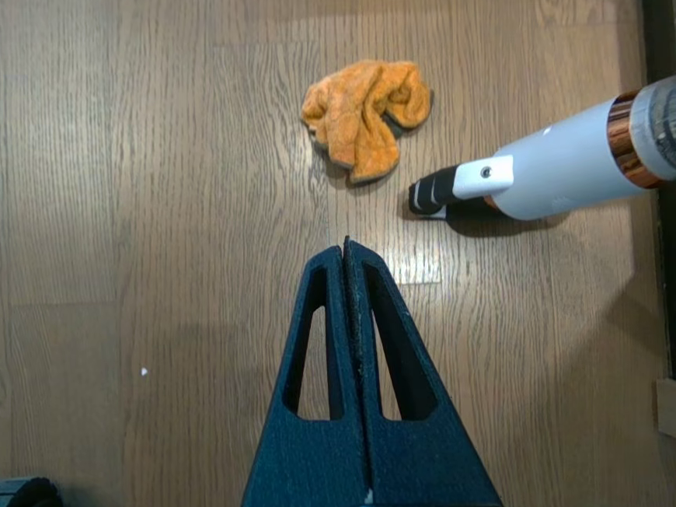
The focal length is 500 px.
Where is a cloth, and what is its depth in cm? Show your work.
Location: (364, 116)
Edge pixels: (323, 147), (423, 80)
Apparent size = √((423 − 323)² + (147 − 80)²) = 120 px
True size ≈ 13.1 cm
Distance from the camera = focal length × true size / apparent size = 500 × 13.1 / 120 = 54.6 cm
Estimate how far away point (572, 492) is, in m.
0.556
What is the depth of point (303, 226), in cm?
57.6
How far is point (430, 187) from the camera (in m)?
0.492
